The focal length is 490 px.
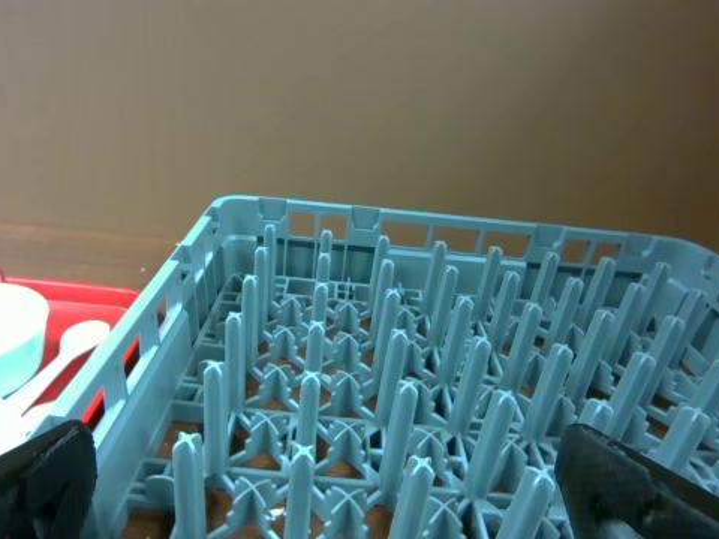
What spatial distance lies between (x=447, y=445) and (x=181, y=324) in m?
0.206

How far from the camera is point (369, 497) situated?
29.6cm

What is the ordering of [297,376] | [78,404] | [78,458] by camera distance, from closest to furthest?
[78,458], [78,404], [297,376]

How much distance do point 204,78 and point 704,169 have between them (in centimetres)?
60.5

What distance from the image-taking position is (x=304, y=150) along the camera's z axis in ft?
1.895

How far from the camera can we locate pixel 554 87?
56.2 centimetres

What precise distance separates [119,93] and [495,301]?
472 mm

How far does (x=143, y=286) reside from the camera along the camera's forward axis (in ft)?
1.635

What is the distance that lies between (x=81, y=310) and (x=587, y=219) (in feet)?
1.938

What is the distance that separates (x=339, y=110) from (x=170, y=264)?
309 millimetres

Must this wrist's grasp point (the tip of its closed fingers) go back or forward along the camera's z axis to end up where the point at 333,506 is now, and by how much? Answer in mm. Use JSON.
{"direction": "forward", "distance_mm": 183}

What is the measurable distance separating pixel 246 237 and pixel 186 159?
0.525 feet

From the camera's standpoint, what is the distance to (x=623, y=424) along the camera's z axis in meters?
0.368

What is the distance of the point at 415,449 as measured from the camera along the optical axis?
1.086 feet

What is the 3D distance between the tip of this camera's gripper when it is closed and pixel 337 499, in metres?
0.208

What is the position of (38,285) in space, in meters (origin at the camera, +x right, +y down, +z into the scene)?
(-0.312, 0.015, 0.449)

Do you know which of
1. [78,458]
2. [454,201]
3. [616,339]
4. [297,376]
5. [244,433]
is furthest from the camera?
[454,201]

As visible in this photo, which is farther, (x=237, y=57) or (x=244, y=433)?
(x=237, y=57)

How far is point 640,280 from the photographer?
52.5cm

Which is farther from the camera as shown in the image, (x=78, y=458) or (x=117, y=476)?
(x=117, y=476)

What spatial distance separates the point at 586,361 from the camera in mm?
393

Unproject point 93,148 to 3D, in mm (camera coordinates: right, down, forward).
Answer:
(-322, -146, 565)

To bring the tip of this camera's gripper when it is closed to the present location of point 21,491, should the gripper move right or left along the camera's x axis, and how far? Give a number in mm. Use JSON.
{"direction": "left", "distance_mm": 44}

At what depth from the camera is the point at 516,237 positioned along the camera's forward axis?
51.0 cm

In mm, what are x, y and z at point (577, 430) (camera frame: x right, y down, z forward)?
(40, 30, 92)

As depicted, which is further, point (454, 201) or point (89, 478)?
point (454, 201)

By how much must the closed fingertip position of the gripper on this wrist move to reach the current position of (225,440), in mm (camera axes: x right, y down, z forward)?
(-71, 65, 182)
